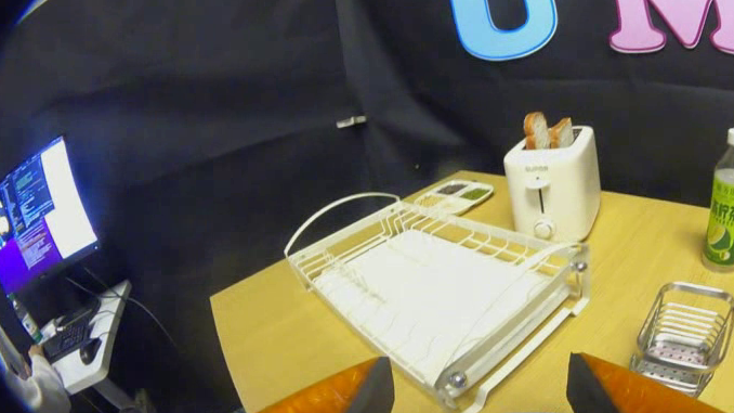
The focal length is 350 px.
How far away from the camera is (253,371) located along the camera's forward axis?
46.8cm

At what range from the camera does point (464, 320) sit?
40.9 centimetres

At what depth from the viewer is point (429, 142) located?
1050 millimetres

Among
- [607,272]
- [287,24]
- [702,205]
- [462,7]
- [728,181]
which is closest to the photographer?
[728,181]

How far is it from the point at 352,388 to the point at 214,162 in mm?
968

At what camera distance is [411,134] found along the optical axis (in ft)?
3.560

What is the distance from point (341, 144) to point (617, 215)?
2.823ft

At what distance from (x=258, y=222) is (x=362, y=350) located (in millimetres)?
706

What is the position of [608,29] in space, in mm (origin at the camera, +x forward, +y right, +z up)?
(487, 427, 412)

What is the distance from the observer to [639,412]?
63 mm

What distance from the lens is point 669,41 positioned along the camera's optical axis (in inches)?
15.68

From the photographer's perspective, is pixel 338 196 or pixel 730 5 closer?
pixel 730 5

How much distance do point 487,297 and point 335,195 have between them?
79.7 centimetres

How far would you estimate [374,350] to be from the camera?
423 mm

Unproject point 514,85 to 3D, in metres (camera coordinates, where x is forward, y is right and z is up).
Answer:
(0.727, 0.322, 0.330)

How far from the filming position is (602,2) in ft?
1.533

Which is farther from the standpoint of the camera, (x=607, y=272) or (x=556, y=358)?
(x=607, y=272)

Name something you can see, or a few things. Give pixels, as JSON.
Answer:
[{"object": "small white desk", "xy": [94, 369]}, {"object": "lit monitor", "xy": [35, 215]}]
